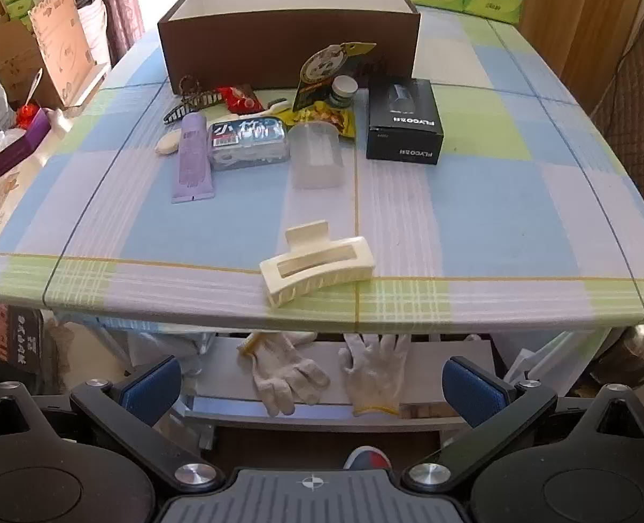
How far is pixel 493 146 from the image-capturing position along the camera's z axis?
44.5cm

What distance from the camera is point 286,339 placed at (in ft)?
2.28

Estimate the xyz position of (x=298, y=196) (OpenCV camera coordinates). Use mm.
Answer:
(-23, -64, 388)

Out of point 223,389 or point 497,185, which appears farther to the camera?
point 223,389

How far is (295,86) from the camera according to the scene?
1.693ft

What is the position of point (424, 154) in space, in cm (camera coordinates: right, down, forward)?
(11.0, -11.5, 40.8)

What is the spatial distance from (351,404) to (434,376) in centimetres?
15.6

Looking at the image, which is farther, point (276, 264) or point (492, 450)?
point (276, 264)

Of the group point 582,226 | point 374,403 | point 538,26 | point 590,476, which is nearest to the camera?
point 590,476

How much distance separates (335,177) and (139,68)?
0.45 meters

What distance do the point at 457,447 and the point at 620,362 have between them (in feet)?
2.20

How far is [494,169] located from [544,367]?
0.964 ft

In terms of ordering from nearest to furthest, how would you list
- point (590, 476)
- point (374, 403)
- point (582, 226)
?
point (590, 476)
point (582, 226)
point (374, 403)

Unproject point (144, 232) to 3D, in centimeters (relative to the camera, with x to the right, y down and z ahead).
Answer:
(-17.1, -2.8, 35.9)

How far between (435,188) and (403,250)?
0.09m

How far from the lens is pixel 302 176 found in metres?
0.39

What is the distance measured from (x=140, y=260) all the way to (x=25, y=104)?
42.41 inches

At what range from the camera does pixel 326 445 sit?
89.7cm

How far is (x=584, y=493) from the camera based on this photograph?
0.147 feet

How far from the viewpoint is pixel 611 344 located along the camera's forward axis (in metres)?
0.51

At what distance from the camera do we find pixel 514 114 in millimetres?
494

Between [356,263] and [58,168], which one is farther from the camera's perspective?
[58,168]

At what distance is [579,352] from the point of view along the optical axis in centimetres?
45.8
